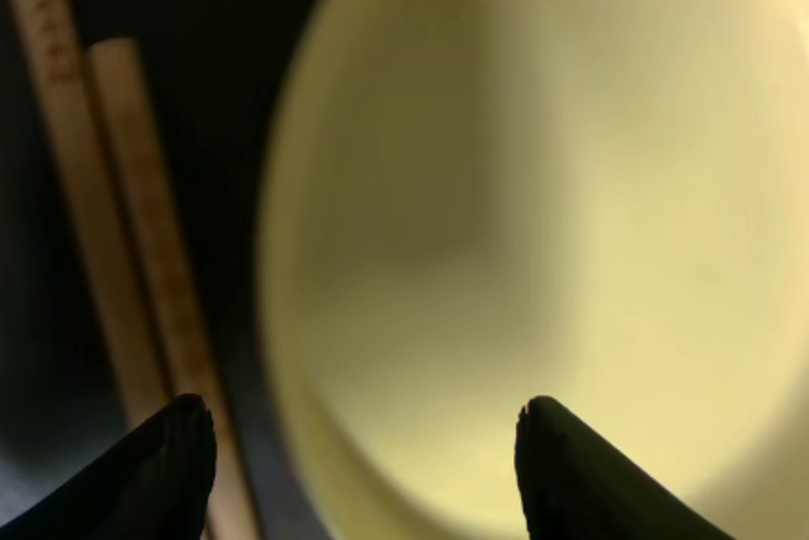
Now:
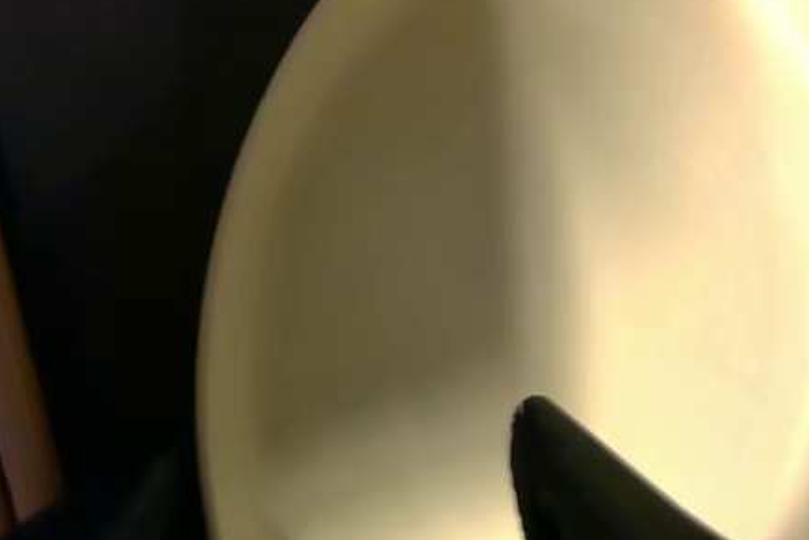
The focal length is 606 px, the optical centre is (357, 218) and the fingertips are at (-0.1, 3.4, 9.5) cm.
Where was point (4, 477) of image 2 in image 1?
[156, 326]
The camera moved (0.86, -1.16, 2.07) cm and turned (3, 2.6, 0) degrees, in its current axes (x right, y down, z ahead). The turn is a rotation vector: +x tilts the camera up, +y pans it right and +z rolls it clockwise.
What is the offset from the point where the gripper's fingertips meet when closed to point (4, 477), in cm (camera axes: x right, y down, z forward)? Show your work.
In image 1: (156, 326)
Lens distortion: small
With the camera's turn undone = (156, 326) rotated by (-3, -2.6, 0) degrees = (123, 361)
Disparity in x = 123 - 4 = 119 px
Pixels from centre = 123 - 357 = -234 px
Depth = (focal length · move right - pixels from centre · move ahead) / disparity = (606 · 0.86 - (-234) · 2.07) / 119 = (521.16 - (-484.38)) / 119 = 1005.54 / 119 = 8.4 cm
Right of the camera = (x - centre x) · depth / focal length = (4 - 357) · 8.4 / 606 = -4.9 cm
Down from the camera = (y - centre y) · depth / focal length = (477 - 218) · 8.4 / 606 = 3.6 cm
Offset = (right, down, depth) - fingertips = (-4.9, 3.6, 8.4) - (-0.1, 3.4, 9.5) = (-4.8, 0.2, -1.1) cm
Between the fingers? maybe
